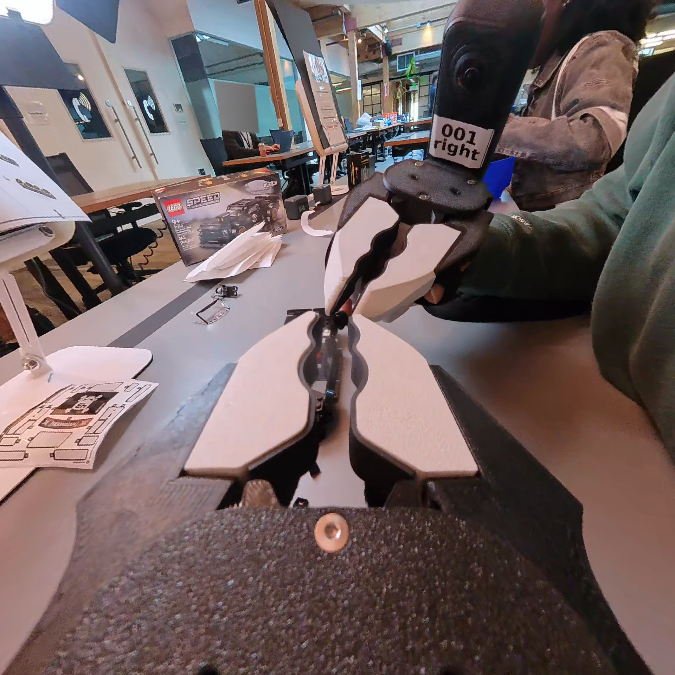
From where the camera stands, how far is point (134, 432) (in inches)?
10.42

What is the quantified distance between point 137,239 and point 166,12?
16.950 feet

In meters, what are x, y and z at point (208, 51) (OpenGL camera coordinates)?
(-2.213, 4.905, -4.851)

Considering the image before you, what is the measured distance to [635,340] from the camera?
22.4cm

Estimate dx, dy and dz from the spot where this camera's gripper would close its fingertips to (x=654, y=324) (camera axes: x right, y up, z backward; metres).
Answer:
(0.224, 0.000, -0.055)

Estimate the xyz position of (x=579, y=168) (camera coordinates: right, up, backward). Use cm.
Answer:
(59.7, 41.8, -69.9)

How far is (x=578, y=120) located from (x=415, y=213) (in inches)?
31.91

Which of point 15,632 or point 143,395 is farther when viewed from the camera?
point 143,395

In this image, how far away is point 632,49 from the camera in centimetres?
66.2

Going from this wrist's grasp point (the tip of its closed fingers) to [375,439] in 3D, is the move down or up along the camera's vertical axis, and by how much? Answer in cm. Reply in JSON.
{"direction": "down", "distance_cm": 3.5}

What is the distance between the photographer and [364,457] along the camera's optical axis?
2.76 inches

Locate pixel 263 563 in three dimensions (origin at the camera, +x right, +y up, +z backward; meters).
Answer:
(-0.012, -0.036, -0.045)

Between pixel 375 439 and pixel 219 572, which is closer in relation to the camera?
pixel 219 572

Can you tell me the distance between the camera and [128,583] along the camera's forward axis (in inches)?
1.69

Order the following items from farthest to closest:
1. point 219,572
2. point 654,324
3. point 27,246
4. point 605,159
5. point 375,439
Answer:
point 605,159
point 27,246
point 654,324
point 375,439
point 219,572

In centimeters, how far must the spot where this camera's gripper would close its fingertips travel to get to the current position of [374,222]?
7.5

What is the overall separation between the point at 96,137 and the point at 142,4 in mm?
2323

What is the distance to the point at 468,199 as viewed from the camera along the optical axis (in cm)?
18.5

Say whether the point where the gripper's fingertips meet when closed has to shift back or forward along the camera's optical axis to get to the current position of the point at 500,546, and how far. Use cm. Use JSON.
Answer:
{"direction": "back", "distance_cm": 9.6}

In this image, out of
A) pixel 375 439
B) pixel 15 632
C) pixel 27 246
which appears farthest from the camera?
pixel 27 246

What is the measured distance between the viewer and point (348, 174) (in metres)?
1.160

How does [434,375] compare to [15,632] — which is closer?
[434,375]

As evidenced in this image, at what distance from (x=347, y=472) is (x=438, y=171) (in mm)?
228

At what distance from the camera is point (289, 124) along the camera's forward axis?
190.99 inches

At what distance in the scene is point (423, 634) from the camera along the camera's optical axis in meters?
0.039

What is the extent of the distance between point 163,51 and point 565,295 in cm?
705.4

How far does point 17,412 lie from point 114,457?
139 millimetres
